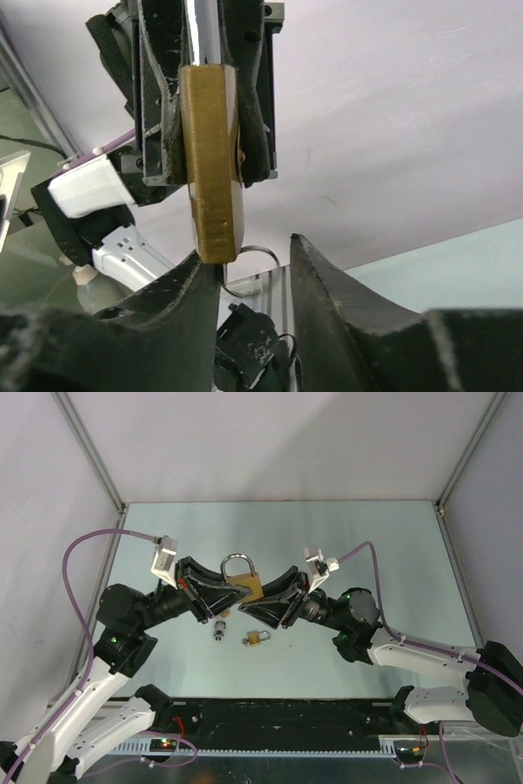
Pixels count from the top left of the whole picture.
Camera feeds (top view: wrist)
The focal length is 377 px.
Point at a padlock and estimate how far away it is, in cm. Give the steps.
Position in the image: (214, 163)
Opposite edges: (206, 66), (219, 262)
Size in pixels = sqrt((219 - 206)^2 + (262 - 66)^2) = 196 px
Physical size: about 4.9 cm
Depth = focal length * physical size / size in pixels = 377 * 4.9 / 196 = 9.4 cm
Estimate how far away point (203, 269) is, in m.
0.103
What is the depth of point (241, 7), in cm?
16.9
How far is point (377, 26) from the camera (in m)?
0.589
